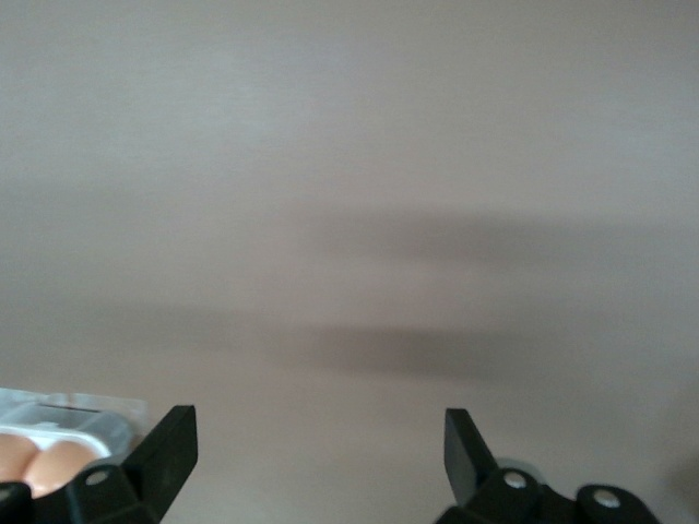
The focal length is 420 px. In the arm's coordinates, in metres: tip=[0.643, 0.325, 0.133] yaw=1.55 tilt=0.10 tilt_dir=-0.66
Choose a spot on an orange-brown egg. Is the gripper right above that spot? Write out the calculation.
Orange-brown egg: at (57, 464)
Spot straight below the gripper: (346, 310)
Offset right in the picture ≈ -0.190 m
Offset up in the picture ≈ -0.093 m
Picture right, in the arm's axes = (cos(yaw), sin(yaw)) = (cos(1.55), sin(1.55)) = (0.021, 1.000)
Picture up, in the arm's axes = (-sin(yaw), cos(yaw)) = (-1.000, 0.021)
Move = offset right · picture right + offset up · picture up = -0.190 · (0.021, 1.000) + (-0.093) · (-1.000, 0.021) = (0.089, -0.192) m
New position = tip + move = (0.643, 0.325) + (0.089, -0.192) = (0.732, 0.133) m
Length of the move = √(0.089² + (-0.192)²) = 0.212 m
Lined up (within 0.02 m)? 0.212 ≥ 0.02, so no
